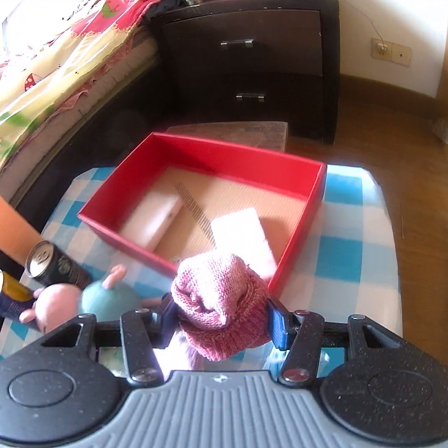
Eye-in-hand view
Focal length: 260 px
Prompt: Before I do anything, I need to know how wide the pink knit hat is.
Response: 4.2 cm

Prompt: For the log: distance between the white foam block near (153,215) and the pink knit hat near (221,296)?
Response: 26.9 cm

